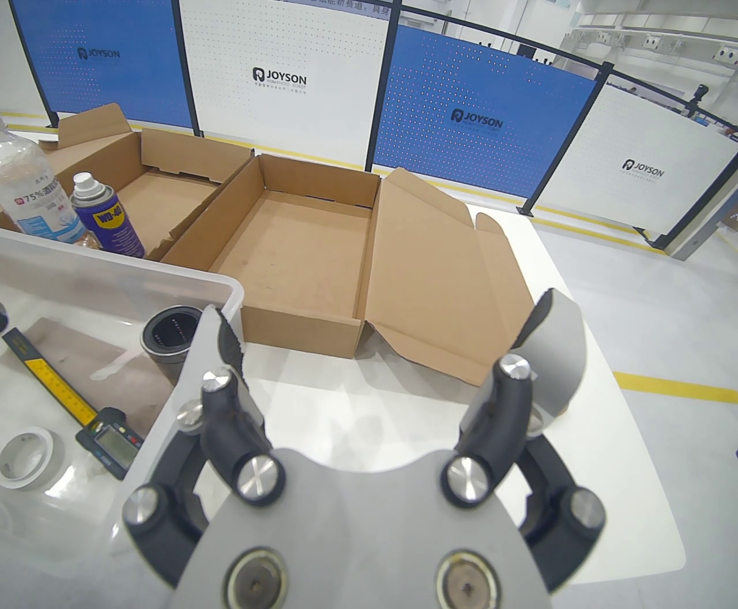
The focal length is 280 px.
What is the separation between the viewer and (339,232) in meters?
0.454

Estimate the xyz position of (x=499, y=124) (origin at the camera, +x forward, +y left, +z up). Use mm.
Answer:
(2016, -977, 1265)

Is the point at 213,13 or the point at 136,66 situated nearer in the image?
the point at 213,13

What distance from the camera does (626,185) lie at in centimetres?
217.2

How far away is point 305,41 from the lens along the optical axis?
5.840ft

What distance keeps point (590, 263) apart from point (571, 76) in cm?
129.3

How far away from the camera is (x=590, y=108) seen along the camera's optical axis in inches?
71.88

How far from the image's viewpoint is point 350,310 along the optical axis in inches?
13.72

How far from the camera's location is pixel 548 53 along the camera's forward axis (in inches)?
72.00

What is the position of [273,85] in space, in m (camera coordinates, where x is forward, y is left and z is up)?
(1.999, 0.716, 1.562)

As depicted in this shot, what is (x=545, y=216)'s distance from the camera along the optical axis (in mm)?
2403

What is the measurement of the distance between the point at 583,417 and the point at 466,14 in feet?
9.419

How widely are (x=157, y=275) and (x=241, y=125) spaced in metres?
2.600

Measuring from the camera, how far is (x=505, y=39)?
1770 millimetres

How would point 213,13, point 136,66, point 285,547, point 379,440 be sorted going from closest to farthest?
point 285,547 < point 379,440 < point 213,13 < point 136,66

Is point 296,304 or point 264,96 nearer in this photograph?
point 296,304

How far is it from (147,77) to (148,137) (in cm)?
249.9

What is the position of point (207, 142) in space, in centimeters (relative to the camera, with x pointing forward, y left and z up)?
(45.0, 27.3, 25.6)

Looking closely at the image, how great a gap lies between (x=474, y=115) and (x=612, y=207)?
1.509 m

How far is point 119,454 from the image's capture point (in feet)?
0.654

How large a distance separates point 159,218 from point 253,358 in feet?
0.963

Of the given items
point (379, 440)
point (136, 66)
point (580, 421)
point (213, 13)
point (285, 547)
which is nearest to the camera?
point (285, 547)

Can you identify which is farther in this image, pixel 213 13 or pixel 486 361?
pixel 213 13
